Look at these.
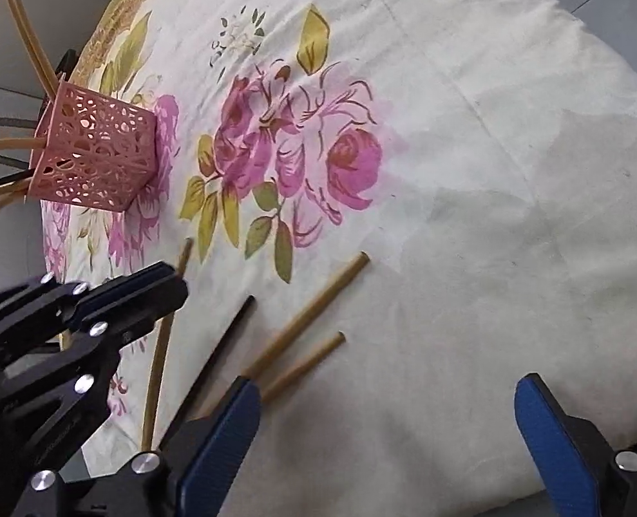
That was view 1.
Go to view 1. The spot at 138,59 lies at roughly 38cm from the camera.
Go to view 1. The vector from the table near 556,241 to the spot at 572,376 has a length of 5cm.
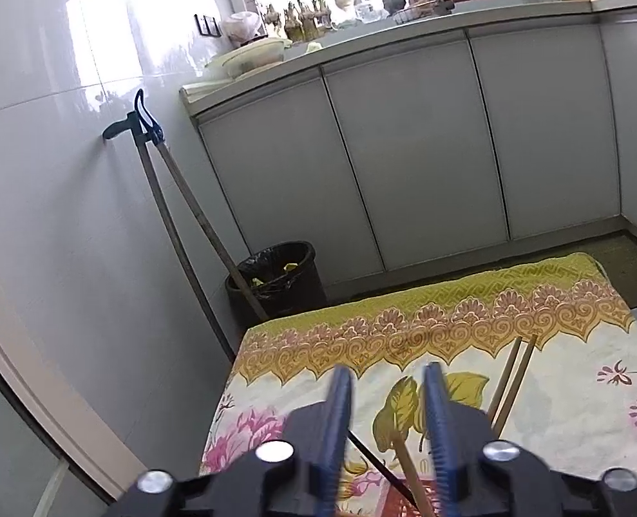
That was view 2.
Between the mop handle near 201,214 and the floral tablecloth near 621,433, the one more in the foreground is the floral tablecloth.
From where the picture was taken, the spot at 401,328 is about 57cm away.
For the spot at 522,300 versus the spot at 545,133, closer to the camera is the spot at 522,300.
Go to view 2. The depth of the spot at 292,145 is 109cm.
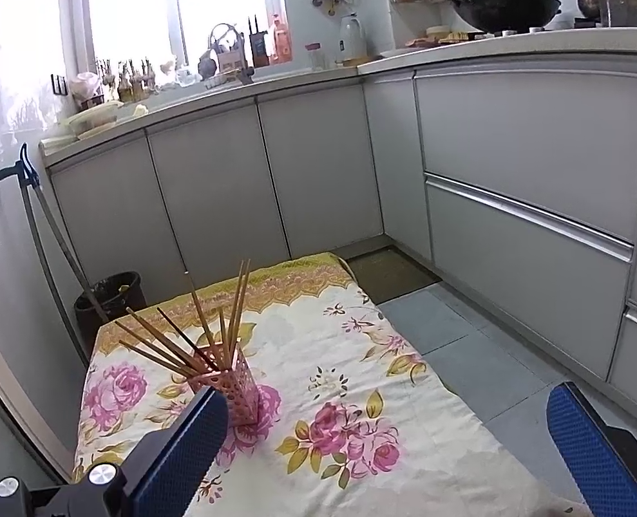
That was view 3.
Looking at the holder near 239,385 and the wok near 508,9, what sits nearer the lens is the holder.
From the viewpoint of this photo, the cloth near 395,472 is 39cm away.
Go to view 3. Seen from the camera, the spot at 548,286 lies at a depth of 78cm.
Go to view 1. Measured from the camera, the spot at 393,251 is 16cm away.
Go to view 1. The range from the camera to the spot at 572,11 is 38cm.
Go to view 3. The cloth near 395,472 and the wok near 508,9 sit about 113cm from each other.
